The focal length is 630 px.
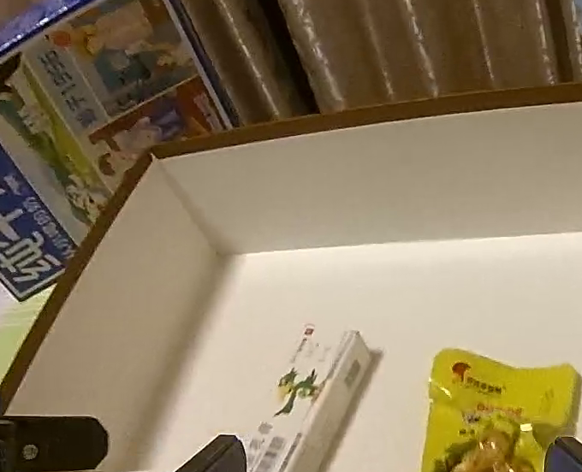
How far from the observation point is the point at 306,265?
1.575 feet

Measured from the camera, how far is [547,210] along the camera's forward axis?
0.388 metres

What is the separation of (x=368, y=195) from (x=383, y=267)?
54mm

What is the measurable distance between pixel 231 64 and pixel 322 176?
1.185 m

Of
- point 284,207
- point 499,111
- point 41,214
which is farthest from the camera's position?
point 41,214

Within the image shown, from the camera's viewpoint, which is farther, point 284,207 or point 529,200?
point 284,207

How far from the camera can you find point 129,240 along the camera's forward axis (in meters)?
0.443

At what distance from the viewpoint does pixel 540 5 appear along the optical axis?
1.223 metres

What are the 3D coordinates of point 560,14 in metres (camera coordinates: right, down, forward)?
(0.551, -0.485, 1.218)

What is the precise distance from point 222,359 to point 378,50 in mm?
1216

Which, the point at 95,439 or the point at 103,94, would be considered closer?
the point at 95,439

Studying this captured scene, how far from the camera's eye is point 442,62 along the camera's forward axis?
1466mm

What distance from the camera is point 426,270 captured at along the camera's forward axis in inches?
16.82

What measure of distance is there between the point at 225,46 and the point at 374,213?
46.26 inches

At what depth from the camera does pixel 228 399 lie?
418mm

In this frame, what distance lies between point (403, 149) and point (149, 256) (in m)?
0.196

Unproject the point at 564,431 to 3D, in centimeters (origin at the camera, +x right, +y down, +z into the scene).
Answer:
(14.2, 10.2, 30.2)

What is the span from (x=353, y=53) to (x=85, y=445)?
1.417 m

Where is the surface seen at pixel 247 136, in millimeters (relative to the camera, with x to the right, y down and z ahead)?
(-30, -67, 428)

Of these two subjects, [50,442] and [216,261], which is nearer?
[50,442]

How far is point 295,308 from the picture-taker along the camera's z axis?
453 millimetres

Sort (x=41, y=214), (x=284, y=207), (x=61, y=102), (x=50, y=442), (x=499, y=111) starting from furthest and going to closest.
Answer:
(x=41, y=214)
(x=61, y=102)
(x=284, y=207)
(x=499, y=111)
(x=50, y=442)

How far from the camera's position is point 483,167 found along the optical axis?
379mm
